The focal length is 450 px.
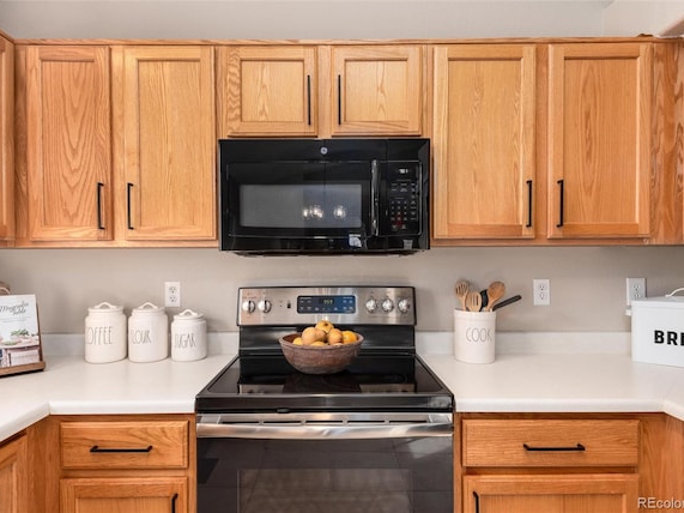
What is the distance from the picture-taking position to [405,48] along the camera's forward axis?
1684 mm

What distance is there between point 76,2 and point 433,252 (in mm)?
1917

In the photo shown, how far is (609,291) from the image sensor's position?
2040 mm

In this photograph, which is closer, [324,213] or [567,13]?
[324,213]

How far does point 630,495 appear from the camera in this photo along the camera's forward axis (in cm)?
136

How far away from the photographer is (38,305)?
78.0 inches

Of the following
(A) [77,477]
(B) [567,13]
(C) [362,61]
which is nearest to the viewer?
(A) [77,477]

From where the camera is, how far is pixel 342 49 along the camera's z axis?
1681mm

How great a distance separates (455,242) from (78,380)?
4.73ft

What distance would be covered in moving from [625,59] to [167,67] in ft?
5.58

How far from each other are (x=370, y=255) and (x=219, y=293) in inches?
27.4

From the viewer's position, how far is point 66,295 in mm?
1988

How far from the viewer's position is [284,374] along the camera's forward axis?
1.66m

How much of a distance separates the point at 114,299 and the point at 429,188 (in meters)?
1.45

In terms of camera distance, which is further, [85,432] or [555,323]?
[555,323]

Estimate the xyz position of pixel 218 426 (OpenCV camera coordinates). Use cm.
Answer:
(-37, 50, 133)

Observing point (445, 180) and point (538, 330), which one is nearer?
point (445, 180)

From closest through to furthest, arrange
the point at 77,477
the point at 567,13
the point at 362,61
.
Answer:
the point at 77,477 < the point at 362,61 < the point at 567,13

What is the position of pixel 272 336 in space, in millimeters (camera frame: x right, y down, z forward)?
(-300, 343, 1941)

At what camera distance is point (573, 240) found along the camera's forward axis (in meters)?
1.73

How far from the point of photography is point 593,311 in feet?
6.69

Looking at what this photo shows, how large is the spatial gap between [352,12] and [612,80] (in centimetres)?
109

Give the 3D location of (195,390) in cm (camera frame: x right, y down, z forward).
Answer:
(-47, 43, 144)
